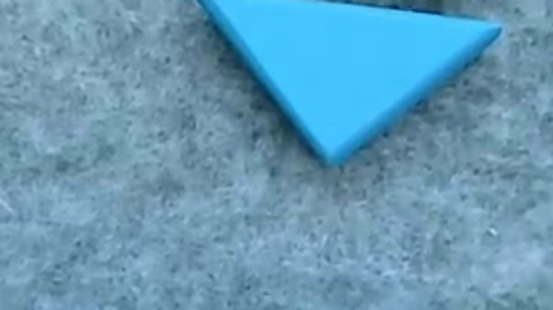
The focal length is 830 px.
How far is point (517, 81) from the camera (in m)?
0.13
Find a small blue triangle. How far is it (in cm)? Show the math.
Position in the image: (342, 66)
Opposite edges: (328, 162), (348, 4)
Size in the image = √((348 - 328)² + (162 - 4)²) = 159 px
Actual size ≈ 2.4 cm
Distance = focal length × actual size / size in the image = 830 × 2.4 / 159 = 12.5 cm
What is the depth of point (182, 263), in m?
0.13
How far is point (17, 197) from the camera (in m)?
0.13
